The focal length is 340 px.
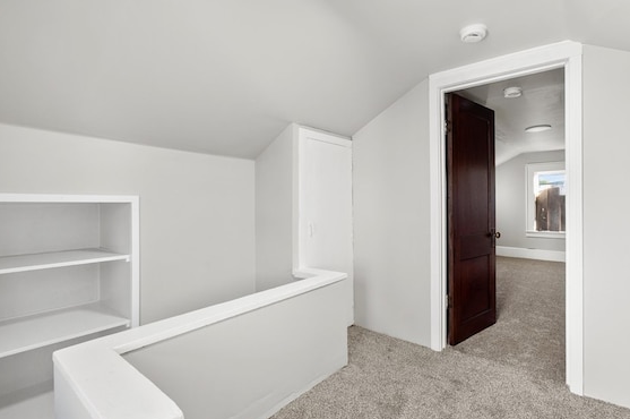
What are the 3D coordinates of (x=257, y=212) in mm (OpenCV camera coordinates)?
(-494, 23, 2978)

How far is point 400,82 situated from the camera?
2.62 m

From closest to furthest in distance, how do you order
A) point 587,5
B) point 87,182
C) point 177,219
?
point 587,5 → point 87,182 → point 177,219

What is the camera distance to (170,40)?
1.67 metres

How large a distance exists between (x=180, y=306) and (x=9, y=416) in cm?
96

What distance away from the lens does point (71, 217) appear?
7.16 ft

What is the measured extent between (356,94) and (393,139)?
21.1 inches

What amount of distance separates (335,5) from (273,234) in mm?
1725

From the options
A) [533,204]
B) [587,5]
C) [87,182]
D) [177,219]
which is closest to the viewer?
[587,5]

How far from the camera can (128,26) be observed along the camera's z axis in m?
1.54

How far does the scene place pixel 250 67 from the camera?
6.58 feet

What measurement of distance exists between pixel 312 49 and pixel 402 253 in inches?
68.6

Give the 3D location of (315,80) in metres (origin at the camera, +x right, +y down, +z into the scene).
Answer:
(0.00, -0.88, 2.31)

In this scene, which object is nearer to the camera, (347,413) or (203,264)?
(347,413)

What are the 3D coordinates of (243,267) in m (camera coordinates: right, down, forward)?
(-0.59, 0.49, 2.91)

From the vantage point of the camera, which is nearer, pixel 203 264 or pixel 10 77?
pixel 10 77

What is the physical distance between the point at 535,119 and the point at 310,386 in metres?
4.25

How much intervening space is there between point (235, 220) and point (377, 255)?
1270mm

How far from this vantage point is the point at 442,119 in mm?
2639

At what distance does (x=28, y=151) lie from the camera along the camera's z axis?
185 cm

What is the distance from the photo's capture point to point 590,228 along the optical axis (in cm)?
196

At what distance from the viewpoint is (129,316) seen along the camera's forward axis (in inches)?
83.7
